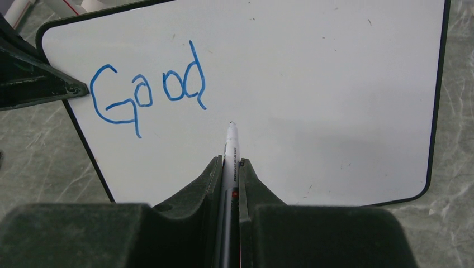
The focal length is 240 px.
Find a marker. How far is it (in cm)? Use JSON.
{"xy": [226, 251], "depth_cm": 8.2}
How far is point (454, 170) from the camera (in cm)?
34.9
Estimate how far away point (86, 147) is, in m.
0.293
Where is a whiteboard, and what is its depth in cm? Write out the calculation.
Pixel: (311, 70)
Edge pixels: (69, 102), (436, 102)
Size in the image = 436 - 69 = 367 px
Physical size ≈ 42.5 cm
Depth = focal length × physical size / size in the image = 240 × 42.5 / 367 = 27.8 cm
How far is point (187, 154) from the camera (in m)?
0.304
